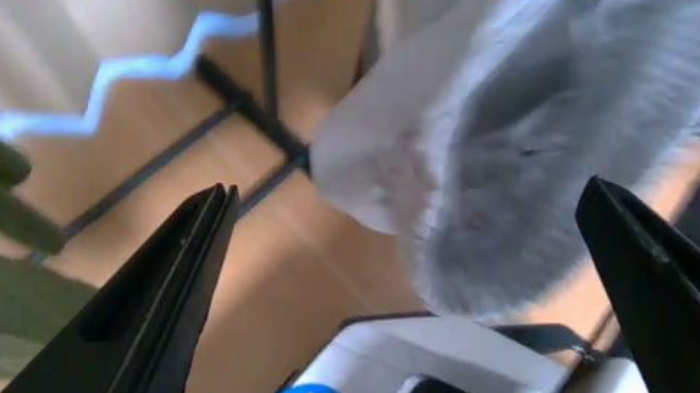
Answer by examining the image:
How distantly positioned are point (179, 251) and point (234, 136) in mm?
789

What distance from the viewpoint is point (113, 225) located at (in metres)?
0.786

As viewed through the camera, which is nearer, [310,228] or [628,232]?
[628,232]

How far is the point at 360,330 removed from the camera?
514 millimetres

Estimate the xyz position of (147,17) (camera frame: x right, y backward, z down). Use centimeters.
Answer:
(-33.5, -80.2, -29.6)

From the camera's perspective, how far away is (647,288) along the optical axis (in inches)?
4.52

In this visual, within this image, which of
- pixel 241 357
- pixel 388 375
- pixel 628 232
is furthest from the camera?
pixel 241 357

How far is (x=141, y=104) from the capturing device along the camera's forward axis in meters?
0.876

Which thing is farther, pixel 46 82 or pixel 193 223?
pixel 46 82

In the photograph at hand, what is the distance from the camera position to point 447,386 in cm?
49.9

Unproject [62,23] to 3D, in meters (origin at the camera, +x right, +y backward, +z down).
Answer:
(-0.427, -0.724, -0.257)

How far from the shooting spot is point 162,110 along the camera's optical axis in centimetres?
87.7

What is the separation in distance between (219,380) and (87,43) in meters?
0.581

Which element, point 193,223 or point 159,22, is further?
point 159,22

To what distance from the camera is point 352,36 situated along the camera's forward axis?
1011mm

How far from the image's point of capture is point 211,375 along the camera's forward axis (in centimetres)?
71.5

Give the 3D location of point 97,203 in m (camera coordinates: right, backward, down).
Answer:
(-0.420, -0.795, 0.013)

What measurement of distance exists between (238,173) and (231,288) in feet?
0.689

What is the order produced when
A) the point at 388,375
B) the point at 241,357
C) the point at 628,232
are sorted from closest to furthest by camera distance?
1. the point at 628,232
2. the point at 388,375
3. the point at 241,357

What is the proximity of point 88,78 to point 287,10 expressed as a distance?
41.1 centimetres

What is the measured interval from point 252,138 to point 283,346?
37.9 centimetres

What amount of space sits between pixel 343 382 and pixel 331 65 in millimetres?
669

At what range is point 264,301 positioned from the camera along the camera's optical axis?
2.518 feet
